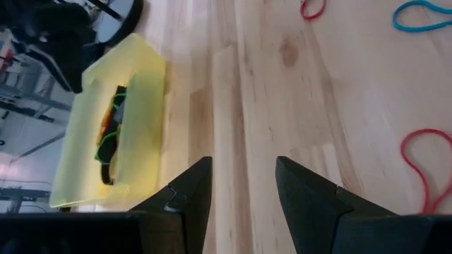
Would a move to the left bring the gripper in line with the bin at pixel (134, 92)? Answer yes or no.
yes
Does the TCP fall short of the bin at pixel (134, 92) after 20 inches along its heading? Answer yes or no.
no
